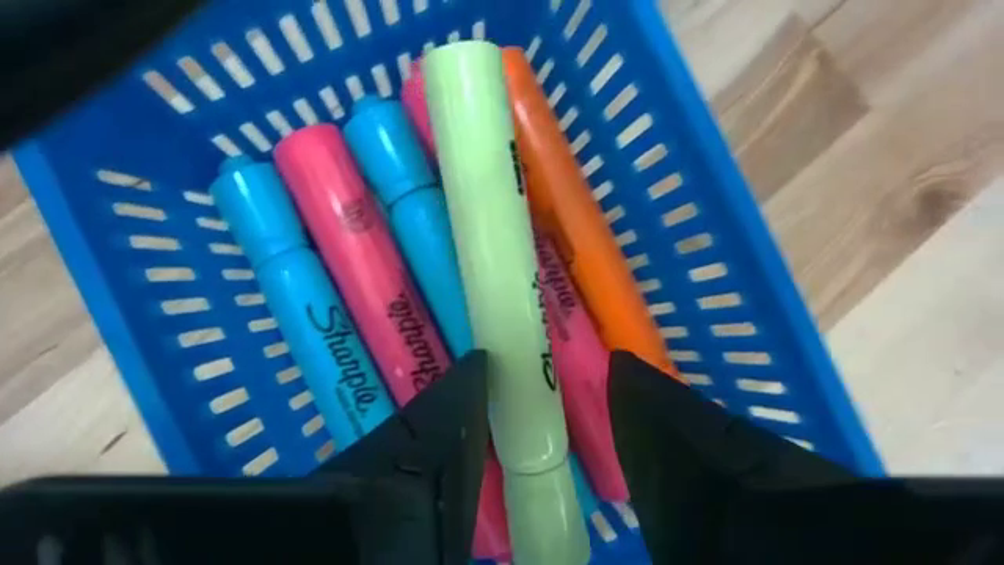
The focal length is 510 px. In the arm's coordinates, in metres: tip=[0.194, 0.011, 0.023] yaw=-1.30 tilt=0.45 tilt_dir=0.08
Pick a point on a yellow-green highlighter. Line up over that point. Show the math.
Yellow-green highlighter: at (494, 269)
Going straight down, the gripper lands at: (552, 376)
Error right in the picture ≈ -0.013 m
Error up in the picture ≈ 0.022 m
Picture right, in the arm's axes = (cos(yaw), sin(yaw)) = (cos(-1.30), sin(-1.30)) = (0.267, -0.964)
Picture up, in the arm's axes = (-sin(yaw), cos(yaw)) = (0.964, 0.267)
Move = error right × picture right + error up × picture up = -0.013 × (0.267, -0.964) + 0.022 × (0.964, 0.267) = (0.018, 0.018) m
Goal = tip + move = (0.194, 0.011) + (0.018, 0.018) = (0.212, 0.029) m
Distance to move = √(0.018² + 0.018²) = 0.025 m
Lined up before moving (within 0.02 m)? 0.025 ≥ 0.02, so no
